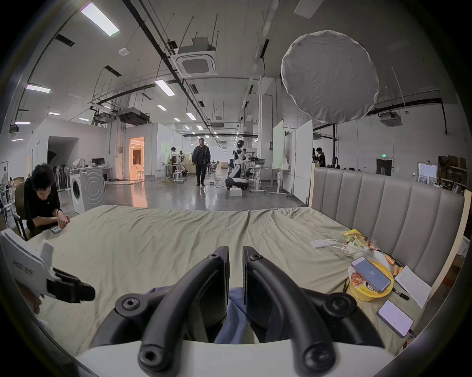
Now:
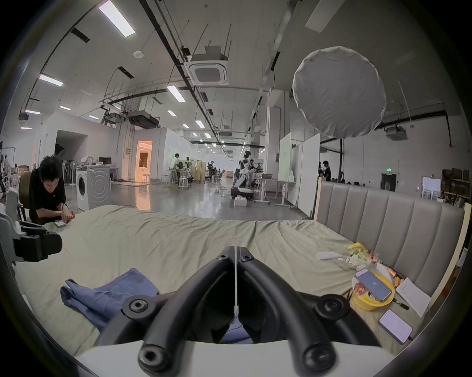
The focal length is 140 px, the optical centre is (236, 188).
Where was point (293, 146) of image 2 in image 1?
[286, 133]
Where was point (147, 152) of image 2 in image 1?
[140, 149]
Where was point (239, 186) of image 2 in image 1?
[233, 176]
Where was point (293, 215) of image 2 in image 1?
[289, 203]
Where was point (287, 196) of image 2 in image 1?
[282, 184]
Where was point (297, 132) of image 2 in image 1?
[290, 120]
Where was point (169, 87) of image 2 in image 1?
[157, 82]
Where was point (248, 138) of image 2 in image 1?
[241, 127]
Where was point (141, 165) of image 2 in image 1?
[134, 162]
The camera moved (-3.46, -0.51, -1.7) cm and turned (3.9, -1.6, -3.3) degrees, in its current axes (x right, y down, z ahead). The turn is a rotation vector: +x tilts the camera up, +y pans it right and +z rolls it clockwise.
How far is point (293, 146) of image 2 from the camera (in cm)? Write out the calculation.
In image 1: (286, 133)
Lens distortion: too large to triangulate
Estimated depth ≈ 402.0 cm
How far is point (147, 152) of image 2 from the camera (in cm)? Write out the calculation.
In image 1: (140, 149)
Lens distortion: too large to triangulate
Estimated depth ≈ 639.3 cm
